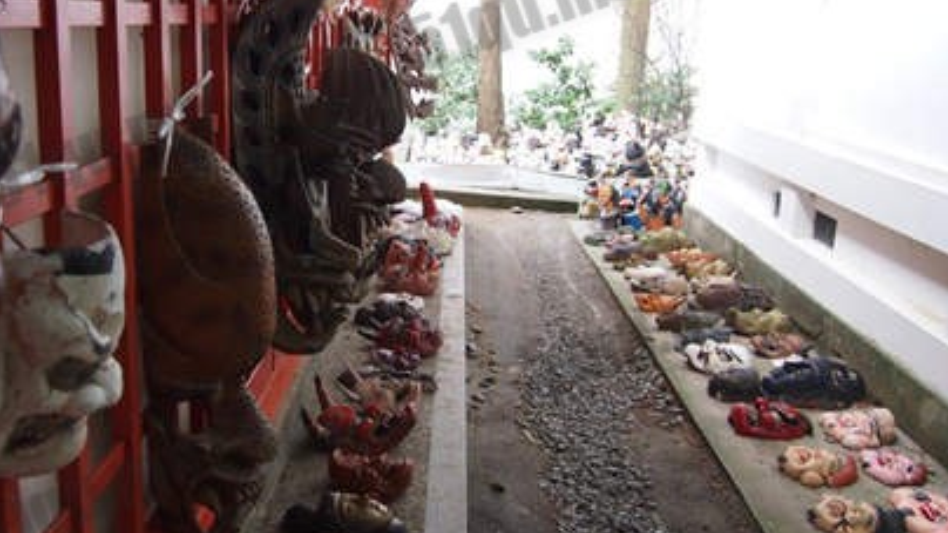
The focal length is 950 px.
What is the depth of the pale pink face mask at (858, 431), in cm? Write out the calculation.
Endpoints: (822, 433), (895, 423)
Real span ≈ 35.7 cm
Span in the image = √((895 − 822)² + (433 − 423)²) = 74 px
Depth = focal length × real span / span in the image = 950 × 35.7 / 74 = 458.3 cm
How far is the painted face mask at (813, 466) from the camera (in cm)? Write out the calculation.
Endpoints: (778, 462), (859, 473)
Real span ≈ 35.7 cm
Span in the image = √((859 − 778)² + (473 − 462)²) = 82 px
Depth = focal length × real span / span in the image = 950 × 35.7 / 82 = 413.6 cm
